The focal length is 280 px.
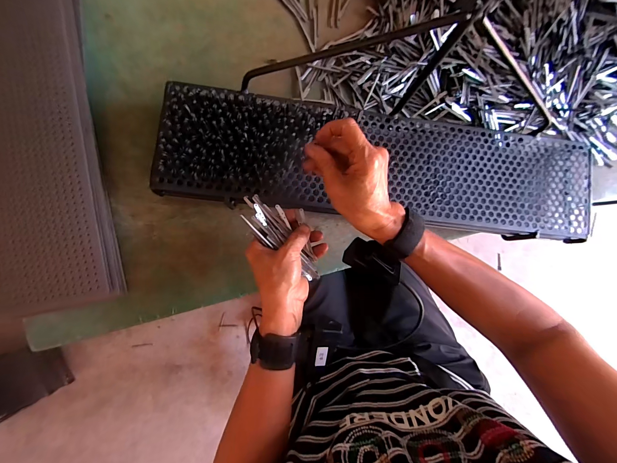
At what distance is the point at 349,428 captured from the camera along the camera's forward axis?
0.268 metres

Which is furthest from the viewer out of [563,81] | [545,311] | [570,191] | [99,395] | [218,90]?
[99,395]

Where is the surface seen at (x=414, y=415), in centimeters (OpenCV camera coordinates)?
(10.4, 18.2, 27.8)

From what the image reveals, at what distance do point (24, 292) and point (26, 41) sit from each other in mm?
335

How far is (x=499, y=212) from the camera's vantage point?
0.393 metres

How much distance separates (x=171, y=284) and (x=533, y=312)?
440mm

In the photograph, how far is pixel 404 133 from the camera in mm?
393

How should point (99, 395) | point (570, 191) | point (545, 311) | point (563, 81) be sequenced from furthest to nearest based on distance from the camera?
point (99, 395), point (563, 81), point (570, 191), point (545, 311)

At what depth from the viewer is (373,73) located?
1.431 feet

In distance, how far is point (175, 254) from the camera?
1.343 feet

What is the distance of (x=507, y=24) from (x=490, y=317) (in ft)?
1.396

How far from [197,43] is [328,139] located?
0.312 m

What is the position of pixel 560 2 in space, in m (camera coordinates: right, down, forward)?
(0.357, -0.323, 0.398)

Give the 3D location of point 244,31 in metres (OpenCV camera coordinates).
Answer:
(-0.101, -0.316, 0.444)

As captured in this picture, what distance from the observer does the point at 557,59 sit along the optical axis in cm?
42.5

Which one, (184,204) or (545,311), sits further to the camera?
(184,204)

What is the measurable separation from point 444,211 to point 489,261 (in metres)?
0.835

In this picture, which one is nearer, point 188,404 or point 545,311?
point 545,311

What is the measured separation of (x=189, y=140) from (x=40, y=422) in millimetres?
1091

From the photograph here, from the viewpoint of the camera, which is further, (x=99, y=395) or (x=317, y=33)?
(x=99, y=395)

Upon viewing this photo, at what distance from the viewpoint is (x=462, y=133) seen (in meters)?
0.398

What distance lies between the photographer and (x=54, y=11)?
1.248 feet

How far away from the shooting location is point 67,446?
86.2cm
